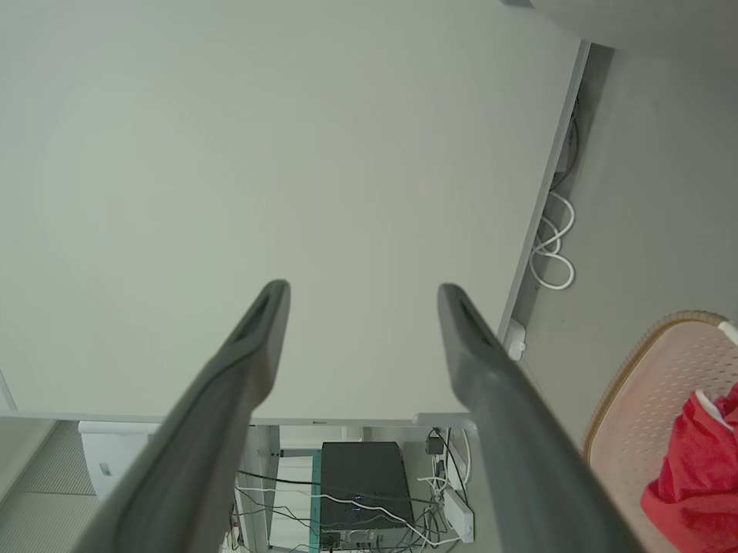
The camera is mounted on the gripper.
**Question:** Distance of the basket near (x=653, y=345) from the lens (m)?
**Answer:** 0.390

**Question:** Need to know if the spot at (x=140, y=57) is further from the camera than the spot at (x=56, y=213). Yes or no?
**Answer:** no

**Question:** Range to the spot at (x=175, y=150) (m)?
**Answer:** 0.646

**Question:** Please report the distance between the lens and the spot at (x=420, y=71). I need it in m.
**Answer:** 0.627

